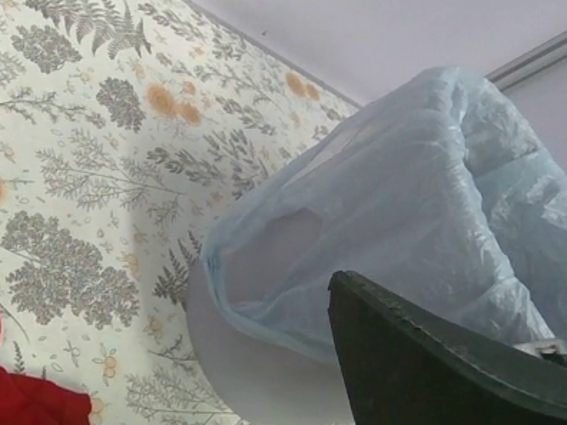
Operator: In this picture, how far from the camera is the surface at (513, 203)?
Robot: 20.7 in from the camera.
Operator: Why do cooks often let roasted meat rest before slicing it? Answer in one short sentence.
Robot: Resting helps the meat keep more of its juices when it is cut.
Operator: Answer this for the image: the surface at (444, 172) closer to the camera than the grey trash bin at (252, 365)? Write 1 for yes and 0 for no.
Robot: 1
Operator: Checking: how far is the surface at (540, 79) from my camera right now?
Robot: The surface at (540, 79) sits about 39.8 in away.
Operator: i need the depth for the surface at (219, 89)
Robot: Estimated at 29.1 in.
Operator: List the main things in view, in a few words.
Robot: Bin with plastic liner, floral-patterned surface, red cloth, dark gripper
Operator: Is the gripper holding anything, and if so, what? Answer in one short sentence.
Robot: The gripper doesn't appear to be holding anything.
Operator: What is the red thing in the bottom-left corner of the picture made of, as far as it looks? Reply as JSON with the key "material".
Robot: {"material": "fabric"}
